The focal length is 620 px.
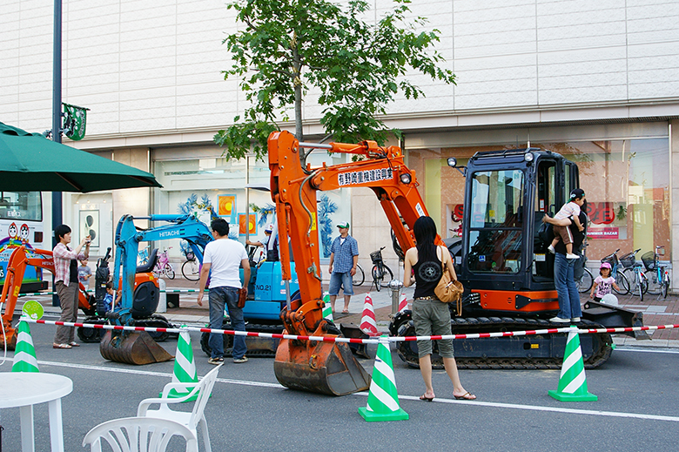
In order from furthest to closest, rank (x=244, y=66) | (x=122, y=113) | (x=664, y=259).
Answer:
(x=122, y=113) > (x=664, y=259) > (x=244, y=66)

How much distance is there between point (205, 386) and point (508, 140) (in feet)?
49.9

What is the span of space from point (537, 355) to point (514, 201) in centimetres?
212

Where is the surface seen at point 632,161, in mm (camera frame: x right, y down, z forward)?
(7932, -1744, 16870)

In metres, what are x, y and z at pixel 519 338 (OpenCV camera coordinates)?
(2.42, 1.51, 8.37)

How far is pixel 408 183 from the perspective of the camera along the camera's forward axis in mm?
7923

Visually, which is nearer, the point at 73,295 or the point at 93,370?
the point at 93,370

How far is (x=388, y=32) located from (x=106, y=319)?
24.0 feet

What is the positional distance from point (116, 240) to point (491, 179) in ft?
19.3

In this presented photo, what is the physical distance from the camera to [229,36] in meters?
11.6

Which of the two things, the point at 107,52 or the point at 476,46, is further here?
the point at 107,52

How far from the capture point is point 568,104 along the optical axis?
16.4 meters

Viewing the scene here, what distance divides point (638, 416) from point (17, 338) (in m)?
6.81

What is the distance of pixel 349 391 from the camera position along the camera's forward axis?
22.4 ft

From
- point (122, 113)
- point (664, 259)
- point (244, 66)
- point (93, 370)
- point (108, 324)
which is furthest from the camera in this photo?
point (122, 113)

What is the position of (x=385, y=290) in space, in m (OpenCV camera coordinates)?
(1.29, 1.82, 17.62)

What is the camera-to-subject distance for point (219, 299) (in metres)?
8.62

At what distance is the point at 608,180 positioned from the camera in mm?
17119

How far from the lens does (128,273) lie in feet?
32.1

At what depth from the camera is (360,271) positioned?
60.9 feet

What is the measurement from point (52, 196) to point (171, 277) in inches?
283

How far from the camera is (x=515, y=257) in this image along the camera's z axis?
8.65m

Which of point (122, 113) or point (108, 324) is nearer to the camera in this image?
point (108, 324)
